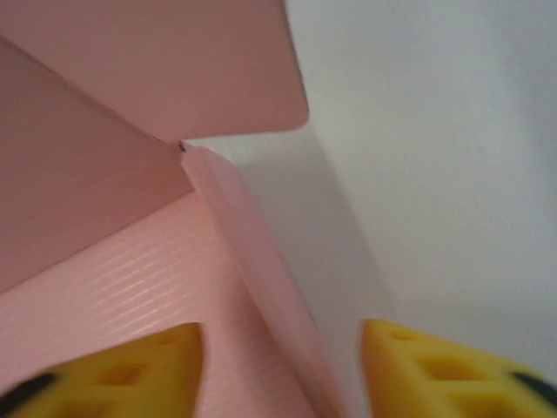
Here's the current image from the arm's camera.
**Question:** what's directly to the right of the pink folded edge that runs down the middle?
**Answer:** A plain whitish surface is next to it, partly in shadow.

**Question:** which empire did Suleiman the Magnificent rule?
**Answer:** He ruled the Ottoman Empire.

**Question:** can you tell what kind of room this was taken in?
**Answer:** No, the view is too close up to show the room.

**Question:** From where this photo was taken, how far away is the paper box seen at 104,260? Roughly is fine.
**Answer:** ~5 inches.

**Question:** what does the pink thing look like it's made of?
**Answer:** It looks like cardboard, with faint ridges on part of it.

